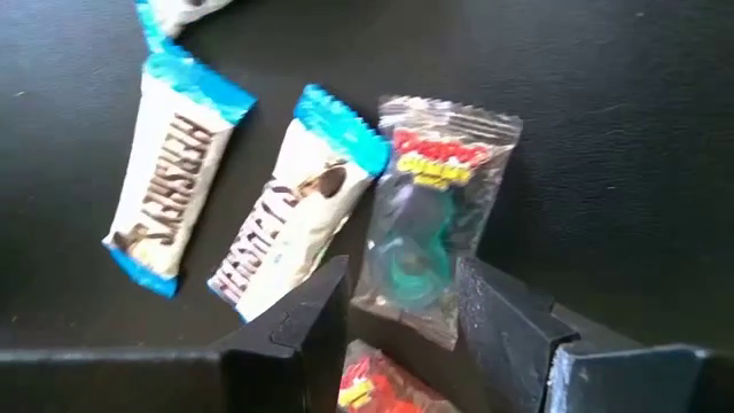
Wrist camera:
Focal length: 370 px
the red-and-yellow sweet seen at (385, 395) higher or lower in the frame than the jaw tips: lower
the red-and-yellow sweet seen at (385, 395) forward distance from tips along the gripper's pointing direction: 0.005m
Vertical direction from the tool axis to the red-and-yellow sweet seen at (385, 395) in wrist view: down
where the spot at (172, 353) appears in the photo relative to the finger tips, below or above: below
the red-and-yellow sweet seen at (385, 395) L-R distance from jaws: 0.006m to the left
